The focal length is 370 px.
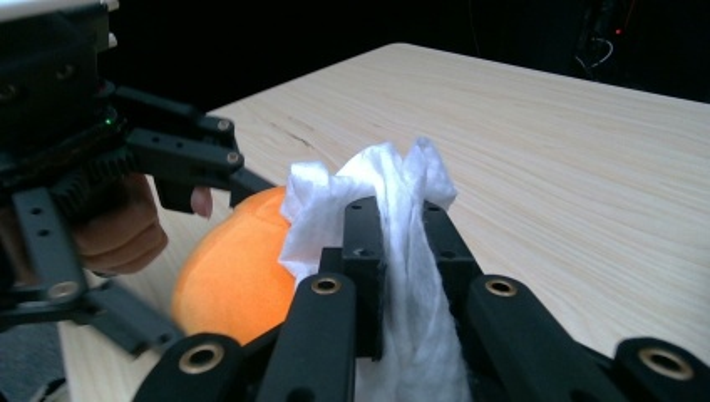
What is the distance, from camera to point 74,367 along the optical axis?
0.765 ft

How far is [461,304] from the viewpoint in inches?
3.05

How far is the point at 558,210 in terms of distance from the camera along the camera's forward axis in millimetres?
289

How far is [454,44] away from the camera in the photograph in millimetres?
1423

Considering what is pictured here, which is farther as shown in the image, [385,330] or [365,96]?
[365,96]

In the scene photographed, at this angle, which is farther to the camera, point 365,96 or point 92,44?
point 365,96

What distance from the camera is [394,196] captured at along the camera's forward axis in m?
0.10

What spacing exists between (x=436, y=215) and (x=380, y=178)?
2.4 cm

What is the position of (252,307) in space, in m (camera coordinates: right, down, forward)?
(-0.030, 0.031, 0.105)

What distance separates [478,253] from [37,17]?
0.868 feet

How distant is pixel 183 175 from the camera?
0.17 meters

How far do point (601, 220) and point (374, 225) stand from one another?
0.26 m

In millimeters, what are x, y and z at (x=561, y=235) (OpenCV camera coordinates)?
(153, 25, 268)

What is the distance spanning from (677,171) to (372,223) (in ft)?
1.15

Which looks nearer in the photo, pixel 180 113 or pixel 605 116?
pixel 180 113

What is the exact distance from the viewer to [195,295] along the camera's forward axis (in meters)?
0.11

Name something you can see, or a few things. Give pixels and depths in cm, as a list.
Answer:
- white wipe (394, 208): 9.5 cm

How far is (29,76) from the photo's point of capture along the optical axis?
129mm
